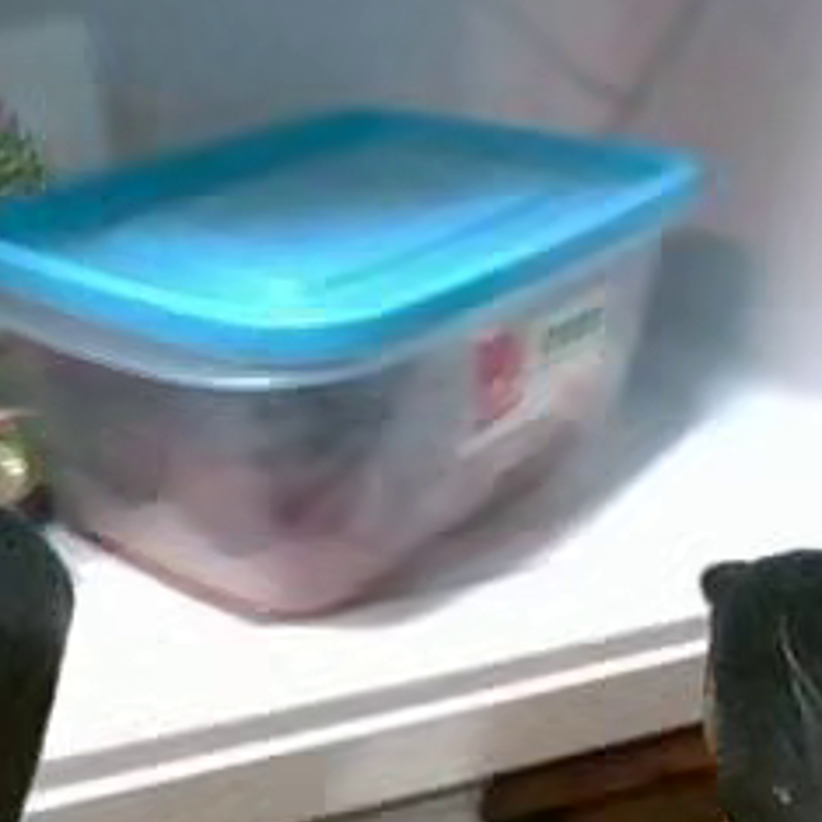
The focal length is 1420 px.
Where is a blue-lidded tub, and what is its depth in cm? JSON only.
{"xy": [288, 344], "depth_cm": 27.6}
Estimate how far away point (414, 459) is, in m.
0.32
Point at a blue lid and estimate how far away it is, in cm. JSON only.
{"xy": [320, 239], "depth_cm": 32.4}
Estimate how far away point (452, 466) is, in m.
0.34
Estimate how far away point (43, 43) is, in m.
0.39
